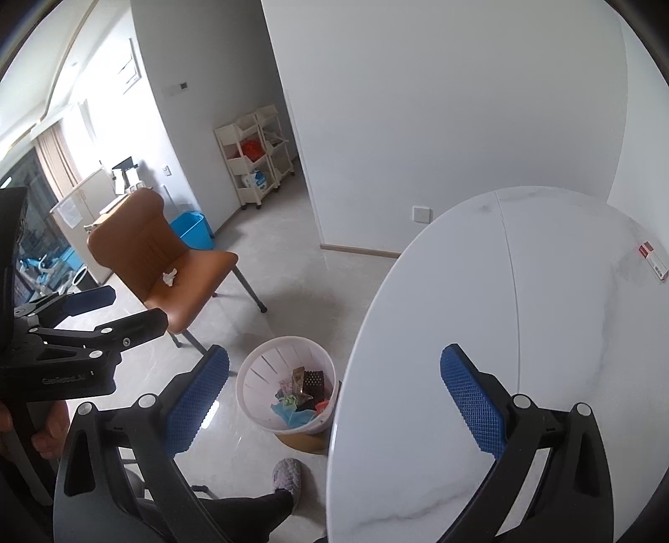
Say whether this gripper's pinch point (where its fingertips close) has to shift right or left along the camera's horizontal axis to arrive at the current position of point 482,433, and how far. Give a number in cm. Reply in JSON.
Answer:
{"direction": "right", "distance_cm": 5.4}

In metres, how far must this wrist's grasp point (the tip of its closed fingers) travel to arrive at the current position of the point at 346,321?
1.175

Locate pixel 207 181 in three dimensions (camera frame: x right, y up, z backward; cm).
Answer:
(-105.3, 78.4, -187.3)

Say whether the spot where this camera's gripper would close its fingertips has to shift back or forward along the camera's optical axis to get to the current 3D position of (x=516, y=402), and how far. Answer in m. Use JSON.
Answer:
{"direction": "back", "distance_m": 0.063}

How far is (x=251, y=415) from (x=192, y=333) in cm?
109.0

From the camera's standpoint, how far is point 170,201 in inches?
76.17

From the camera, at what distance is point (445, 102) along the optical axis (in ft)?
2.593

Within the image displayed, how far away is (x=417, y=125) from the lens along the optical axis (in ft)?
3.017

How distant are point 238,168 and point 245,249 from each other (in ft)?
2.551

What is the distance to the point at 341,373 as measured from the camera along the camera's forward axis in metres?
1.091

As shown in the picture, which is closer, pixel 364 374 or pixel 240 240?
pixel 364 374

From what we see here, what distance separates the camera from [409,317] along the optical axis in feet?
1.221

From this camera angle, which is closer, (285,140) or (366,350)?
(366,350)

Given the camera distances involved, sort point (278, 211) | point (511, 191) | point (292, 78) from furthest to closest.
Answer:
point (278, 211)
point (292, 78)
point (511, 191)

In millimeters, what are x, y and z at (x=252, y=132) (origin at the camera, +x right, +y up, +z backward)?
(-705, 1258, -1934)

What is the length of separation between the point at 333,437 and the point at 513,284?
14.90 inches

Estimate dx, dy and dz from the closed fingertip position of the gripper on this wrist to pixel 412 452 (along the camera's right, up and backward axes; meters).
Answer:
(0.092, -0.170, -0.109)

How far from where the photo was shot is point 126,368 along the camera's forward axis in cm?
123.0

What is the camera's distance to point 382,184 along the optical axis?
1.213 meters

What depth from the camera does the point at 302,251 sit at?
1.725 metres

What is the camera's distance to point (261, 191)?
2263 millimetres

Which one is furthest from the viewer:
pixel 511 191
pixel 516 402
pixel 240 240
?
pixel 240 240

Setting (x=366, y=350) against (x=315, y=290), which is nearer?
(x=366, y=350)

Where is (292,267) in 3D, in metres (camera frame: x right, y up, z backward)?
(-0.260, 0.054, -1.637)

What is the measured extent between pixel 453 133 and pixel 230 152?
1837 mm

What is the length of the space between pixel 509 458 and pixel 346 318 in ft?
4.146

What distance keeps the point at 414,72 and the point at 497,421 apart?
1.122 m
